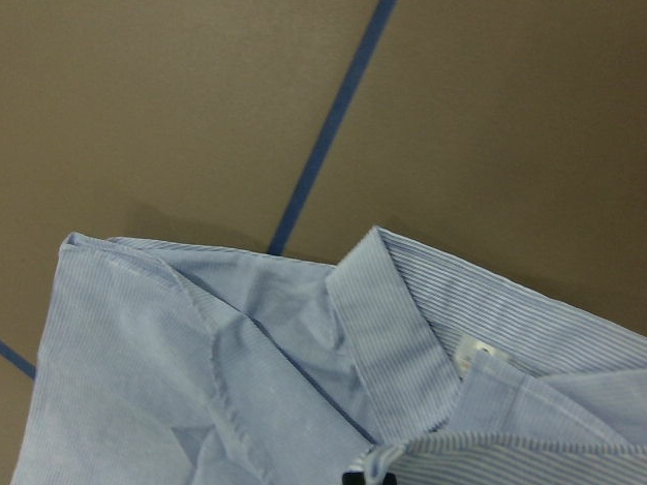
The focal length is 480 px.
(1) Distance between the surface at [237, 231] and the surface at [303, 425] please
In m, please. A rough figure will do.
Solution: 0.13 m or so.
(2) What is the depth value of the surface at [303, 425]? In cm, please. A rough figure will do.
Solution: About 28 cm.
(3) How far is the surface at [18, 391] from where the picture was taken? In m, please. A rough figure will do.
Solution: I'd estimate 0.38 m.
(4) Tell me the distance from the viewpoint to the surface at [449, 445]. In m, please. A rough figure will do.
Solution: Around 0.18 m.
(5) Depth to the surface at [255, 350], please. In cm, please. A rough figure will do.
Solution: 30 cm or so.
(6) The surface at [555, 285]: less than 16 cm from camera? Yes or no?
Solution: No.
